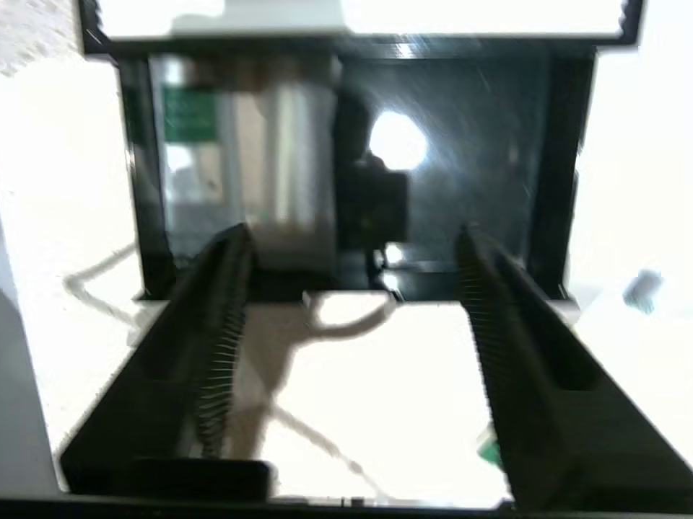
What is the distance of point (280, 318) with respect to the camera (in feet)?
0.94

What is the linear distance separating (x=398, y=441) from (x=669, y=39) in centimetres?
27.3

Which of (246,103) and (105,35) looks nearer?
(105,35)

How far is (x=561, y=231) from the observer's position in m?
0.23

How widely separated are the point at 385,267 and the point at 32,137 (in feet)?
0.71

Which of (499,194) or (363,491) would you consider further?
(363,491)

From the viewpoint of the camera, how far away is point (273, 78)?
0.23m

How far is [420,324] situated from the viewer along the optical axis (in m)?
0.29

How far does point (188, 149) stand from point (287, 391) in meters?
0.16

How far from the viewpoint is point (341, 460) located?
0.31m

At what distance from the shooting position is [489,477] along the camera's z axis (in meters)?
0.32

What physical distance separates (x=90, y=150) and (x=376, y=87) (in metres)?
0.17

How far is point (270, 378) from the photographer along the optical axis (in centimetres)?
29.7

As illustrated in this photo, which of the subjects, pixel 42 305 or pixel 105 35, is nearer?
pixel 105 35

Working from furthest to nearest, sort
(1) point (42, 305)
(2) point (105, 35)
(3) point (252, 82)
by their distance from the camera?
(1) point (42, 305)
(3) point (252, 82)
(2) point (105, 35)

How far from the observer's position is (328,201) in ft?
0.82

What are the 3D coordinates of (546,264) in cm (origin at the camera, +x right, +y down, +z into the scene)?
(10.1, 0.2, 24.3)

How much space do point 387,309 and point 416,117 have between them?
0.367 feet

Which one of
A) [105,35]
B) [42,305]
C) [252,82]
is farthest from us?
[42,305]

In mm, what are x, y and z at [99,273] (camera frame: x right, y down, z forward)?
(-152, 9, 279)

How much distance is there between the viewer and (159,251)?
0.781ft

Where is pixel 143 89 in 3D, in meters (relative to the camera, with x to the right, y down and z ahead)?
(-0.101, -0.085, 0.228)

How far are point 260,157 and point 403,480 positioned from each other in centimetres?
23.3
